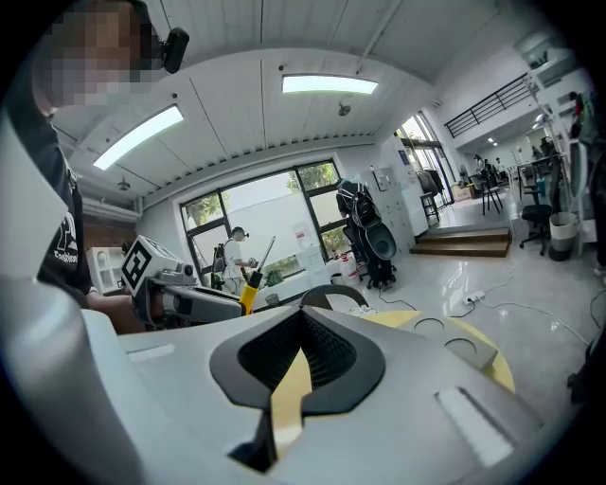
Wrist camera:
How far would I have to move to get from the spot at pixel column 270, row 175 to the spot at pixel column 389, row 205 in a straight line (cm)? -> The distance is about 246.8 cm.
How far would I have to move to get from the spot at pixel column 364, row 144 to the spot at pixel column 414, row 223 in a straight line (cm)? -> The distance is about 216.1 cm.
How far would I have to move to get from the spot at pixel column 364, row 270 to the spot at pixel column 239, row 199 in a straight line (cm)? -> The distance is about 268.1 cm.
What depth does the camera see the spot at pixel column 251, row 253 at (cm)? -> Close to 265.6 cm.
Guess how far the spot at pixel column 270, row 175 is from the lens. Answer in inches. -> The camera is 110.2 in from the spot at pixel column 270, row 175.
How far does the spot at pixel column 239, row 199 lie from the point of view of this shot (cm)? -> 267.1 cm.
